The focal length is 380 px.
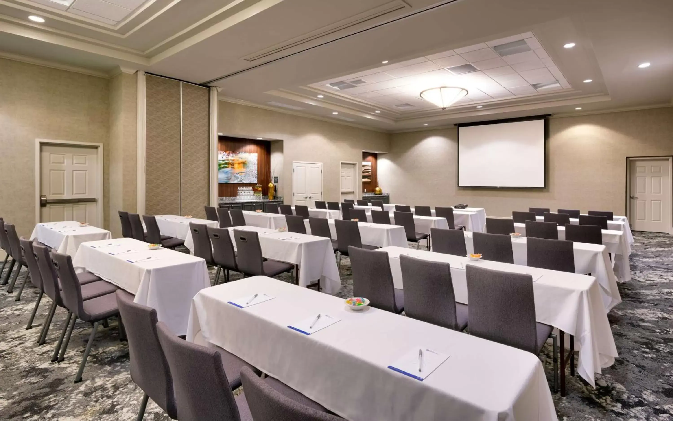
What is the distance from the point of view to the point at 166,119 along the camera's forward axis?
25.7 feet

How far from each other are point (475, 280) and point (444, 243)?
82.6 inches

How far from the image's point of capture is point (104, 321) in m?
3.60

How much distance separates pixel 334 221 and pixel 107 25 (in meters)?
4.75

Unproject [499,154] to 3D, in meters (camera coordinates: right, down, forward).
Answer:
(5.35, -1.85, 12.36)

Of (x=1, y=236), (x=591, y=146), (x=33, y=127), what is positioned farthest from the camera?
(x=591, y=146)

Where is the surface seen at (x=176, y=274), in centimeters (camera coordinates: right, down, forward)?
(-131, 52, 309)

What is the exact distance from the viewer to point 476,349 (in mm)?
1609

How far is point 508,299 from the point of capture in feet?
7.37

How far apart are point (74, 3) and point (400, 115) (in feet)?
31.2

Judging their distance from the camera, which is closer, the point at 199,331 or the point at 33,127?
the point at 199,331

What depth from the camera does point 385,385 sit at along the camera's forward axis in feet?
4.68

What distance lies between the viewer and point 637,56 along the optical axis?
6.43m

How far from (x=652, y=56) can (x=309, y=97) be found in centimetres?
723

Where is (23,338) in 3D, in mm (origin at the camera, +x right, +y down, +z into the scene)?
(-2848, 1168, 3432)

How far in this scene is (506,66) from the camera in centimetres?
758

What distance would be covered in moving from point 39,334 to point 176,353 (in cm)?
317

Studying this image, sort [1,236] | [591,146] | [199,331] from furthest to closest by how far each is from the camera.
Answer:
[591,146]
[1,236]
[199,331]

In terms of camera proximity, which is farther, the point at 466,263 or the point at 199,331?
the point at 466,263

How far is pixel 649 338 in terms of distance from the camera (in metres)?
3.48

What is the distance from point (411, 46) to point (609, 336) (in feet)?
16.2

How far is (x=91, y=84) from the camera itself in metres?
7.62

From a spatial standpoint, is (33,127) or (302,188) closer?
(33,127)
